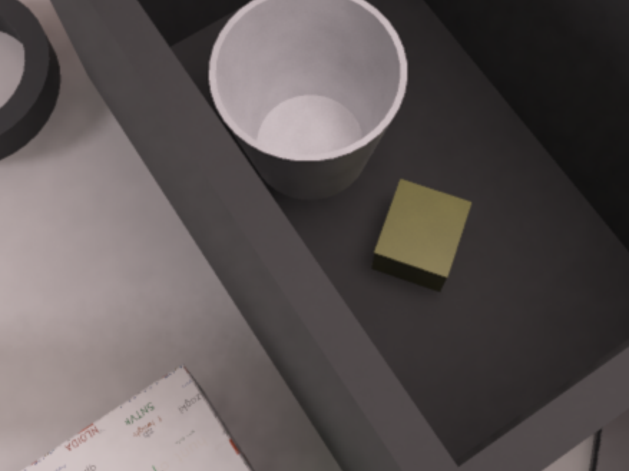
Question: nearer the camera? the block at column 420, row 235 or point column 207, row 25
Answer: the block at column 420, row 235

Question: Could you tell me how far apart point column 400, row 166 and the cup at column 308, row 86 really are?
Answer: 67 millimetres

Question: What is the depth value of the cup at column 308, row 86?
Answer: 500 millimetres

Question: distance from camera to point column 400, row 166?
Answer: 497 millimetres

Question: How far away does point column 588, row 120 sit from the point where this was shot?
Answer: 442 millimetres

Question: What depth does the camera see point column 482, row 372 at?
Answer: 461 millimetres

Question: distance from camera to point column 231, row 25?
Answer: 428 millimetres

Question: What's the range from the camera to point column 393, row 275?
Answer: 475 millimetres

